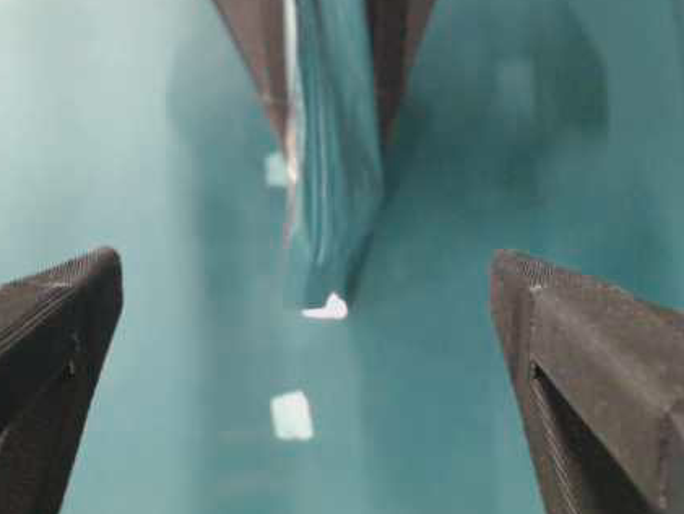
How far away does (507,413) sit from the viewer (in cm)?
37.8

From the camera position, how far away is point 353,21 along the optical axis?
289 mm

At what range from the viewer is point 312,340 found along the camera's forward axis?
381 mm

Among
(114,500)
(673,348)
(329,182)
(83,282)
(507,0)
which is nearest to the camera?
(673,348)

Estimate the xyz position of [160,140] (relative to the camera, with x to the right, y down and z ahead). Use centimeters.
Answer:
(-6.8, -4.4, 39.4)

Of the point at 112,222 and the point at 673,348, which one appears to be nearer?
the point at 673,348

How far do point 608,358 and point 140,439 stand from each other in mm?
281

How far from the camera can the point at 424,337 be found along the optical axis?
383 millimetres

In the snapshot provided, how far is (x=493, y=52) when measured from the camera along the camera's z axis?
41.0 centimetres

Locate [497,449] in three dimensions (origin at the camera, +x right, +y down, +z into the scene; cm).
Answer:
(5.5, 6.8, 37.5)

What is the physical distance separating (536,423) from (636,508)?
0.067ft

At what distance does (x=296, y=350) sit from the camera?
37.9cm

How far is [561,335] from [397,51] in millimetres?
223

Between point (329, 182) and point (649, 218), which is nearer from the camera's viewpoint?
point (329, 182)

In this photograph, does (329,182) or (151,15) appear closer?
(329,182)

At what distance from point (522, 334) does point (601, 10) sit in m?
0.300

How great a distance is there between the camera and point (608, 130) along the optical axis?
0.405 meters

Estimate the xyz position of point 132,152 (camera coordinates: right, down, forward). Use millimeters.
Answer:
(-78, -39, 392)

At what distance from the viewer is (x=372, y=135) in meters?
0.293

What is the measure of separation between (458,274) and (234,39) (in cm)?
12.3

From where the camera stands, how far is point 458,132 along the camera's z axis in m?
0.402

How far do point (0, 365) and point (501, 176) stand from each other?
0.997ft

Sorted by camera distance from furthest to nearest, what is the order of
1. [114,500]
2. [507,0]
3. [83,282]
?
[507,0] → [114,500] → [83,282]
